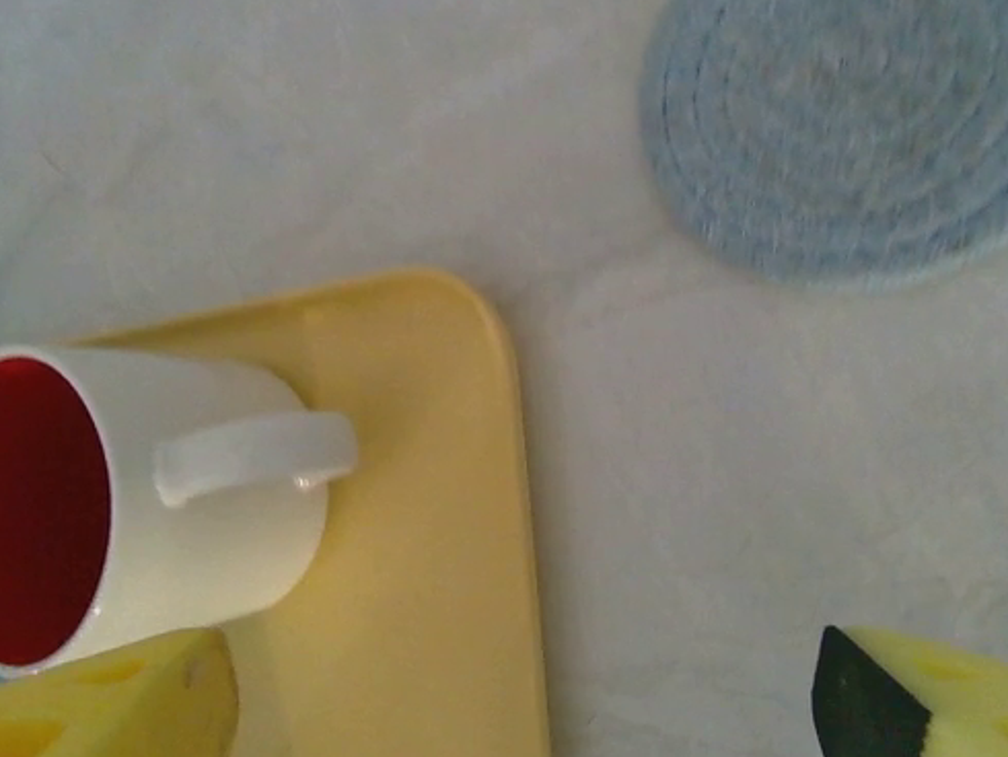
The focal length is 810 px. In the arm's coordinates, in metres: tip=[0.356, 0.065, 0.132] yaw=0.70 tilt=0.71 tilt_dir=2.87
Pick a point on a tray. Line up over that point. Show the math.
Tray: at (391, 681)
Going straight down, the gripper lands at: (737, 554)
Gap right in the picture ~ -0.103 m
Gap up in the picture ~ -0.041 m
Picture right, in the arm's axes = (cos(yaw), sin(yaw)) = (cos(0.70), sin(0.70)) = (0.765, 0.644)
Picture up, in the arm's axes = (-sin(yaw), cos(yaw)) = (-0.644, 0.765)
Move = gap right * picture right + gap up * picture up = -0.103 * (0.765, 0.644) + (-0.041) * (-0.644, 0.765) = (-0.052, -0.098) m
Target = tip + move = (0.356, 0.065) + (-0.052, -0.098) = (0.304, -0.033) m
Length of the move = sqrt((-0.052)**2 + (-0.098)**2) = 0.111 m
Lined up before moving (within 0.02 m)? 0.111 >= 0.02, so no
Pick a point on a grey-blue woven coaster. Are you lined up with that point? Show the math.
Grey-blue woven coaster: at (885, 64)
Going straight down, the gripper lands at: (737, 554)
Gap right in the picture ~ 0.041 m
Gap up in the picture ~ 0.117 m
Picture right, in the arm's axes = (cos(yaw), sin(yaw)) = (cos(0.70), sin(0.70)) = (0.765, 0.644)
Picture up, in the arm's axes = (-sin(yaw), cos(yaw)) = (-0.644, 0.765)
Move = gap right * picture right + gap up * picture up = 0.041 * (0.765, 0.644) + 0.117 * (-0.644, 0.765) = (-0.044, 0.116) m
Target = tip + move = (0.356, 0.065) + (-0.044, 0.116) = (0.312, 0.181) m
Length of the move = sqrt((-0.044)**2 + 0.116**2) = 0.124 m
Lined up (within 0.02 m)? 0.124 >= 0.02, so no
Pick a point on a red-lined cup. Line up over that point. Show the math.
Red-lined cup: at (118, 496)
Going straight down, the gripper lands at: (737, 554)
Gap right in the picture ~ -0.123 m
Gap up in the picture ~ 0.016 m
Picture right, in the arm's axes = (cos(yaw), sin(yaw)) = (cos(0.70), sin(0.70)) = (0.765, 0.644)
Picture up, in the arm's axes = (-sin(yaw), cos(yaw)) = (-0.644, 0.765)
Move = gap right * picture right + gap up * picture up = -0.123 * (0.765, 0.644) + 0.016 * (-0.644, 0.765) = (-0.104, -0.067) m
Target = tip + move = (0.356, 0.065) + (-0.104, -0.067) = (0.252, -0.002) m
Length of the move = sqrt((-0.104)**2 + (-0.067)**2) = 0.124 m
Lined up before moving (within 0.02 m)? 0.124 >= 0.02, so no
